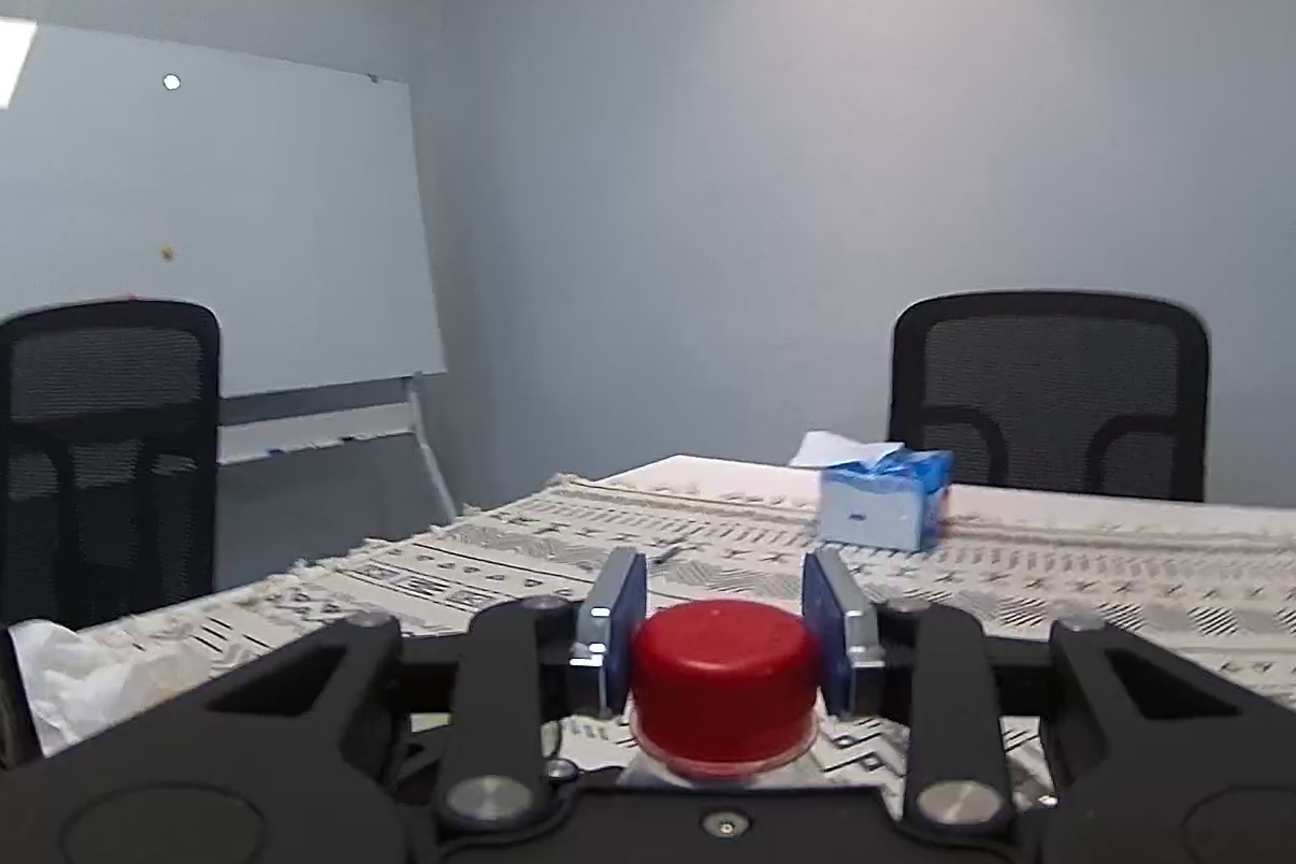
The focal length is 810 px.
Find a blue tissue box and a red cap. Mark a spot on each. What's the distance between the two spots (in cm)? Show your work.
Blue tissue box: pixel (883, 502), depth ≈ 71.2 cm
Red cap: pixel (722, 668), depth ≈ 11.0 cm
Gap across the image ≈ 15.6 cm
Depth gap = 71.2 - 11.0 = 60.2 cm
Total distance = sqrt(gap across the image^2 + depth gap^2) = sqrt(15.6^2 + 60.2^2) = 62.2 cm
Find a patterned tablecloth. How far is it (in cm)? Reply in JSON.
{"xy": [1145, 604], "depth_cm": 54.5}
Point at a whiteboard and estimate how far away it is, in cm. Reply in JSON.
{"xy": [145, 215], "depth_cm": 142.9}
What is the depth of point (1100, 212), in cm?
150.6
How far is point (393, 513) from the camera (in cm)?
207.1
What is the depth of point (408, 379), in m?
2.051
